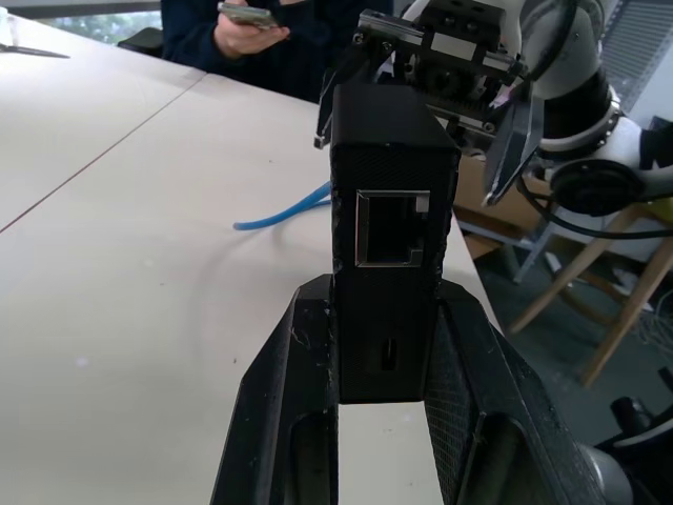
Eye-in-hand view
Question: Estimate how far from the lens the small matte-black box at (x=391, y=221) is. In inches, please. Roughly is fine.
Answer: 3 in.

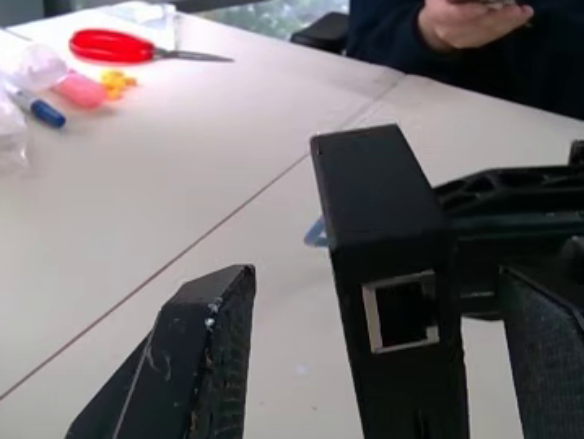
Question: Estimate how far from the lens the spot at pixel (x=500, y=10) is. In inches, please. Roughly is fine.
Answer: 24 in.

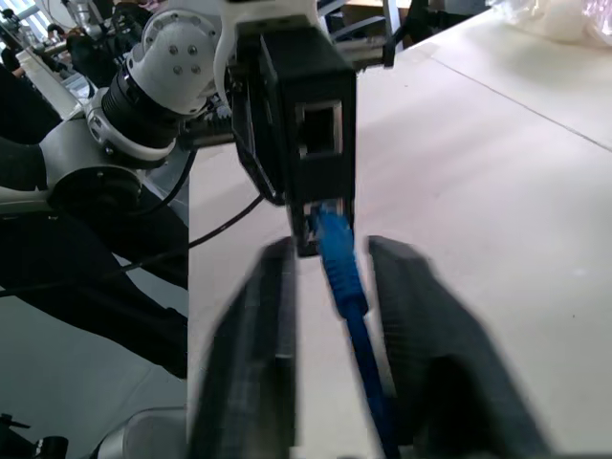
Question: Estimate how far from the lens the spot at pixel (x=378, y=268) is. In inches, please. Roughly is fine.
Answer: 3 in.

